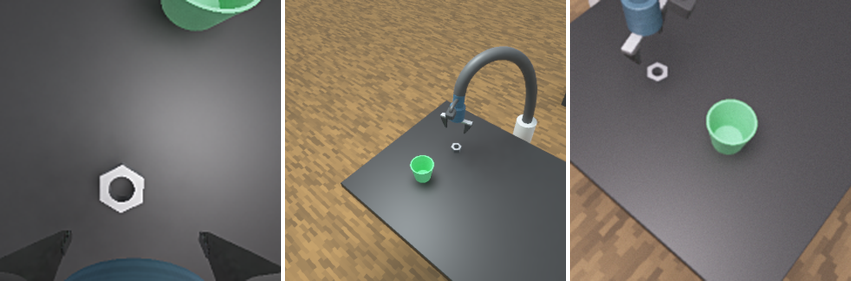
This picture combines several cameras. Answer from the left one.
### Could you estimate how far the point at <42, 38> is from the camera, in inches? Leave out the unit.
9.0

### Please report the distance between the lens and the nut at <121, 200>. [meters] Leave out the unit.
0.228

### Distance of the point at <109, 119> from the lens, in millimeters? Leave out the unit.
236

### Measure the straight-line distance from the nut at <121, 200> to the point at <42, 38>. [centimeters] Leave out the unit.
18.1

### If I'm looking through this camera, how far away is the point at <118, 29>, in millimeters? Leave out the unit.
231

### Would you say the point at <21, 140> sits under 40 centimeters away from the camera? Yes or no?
yes

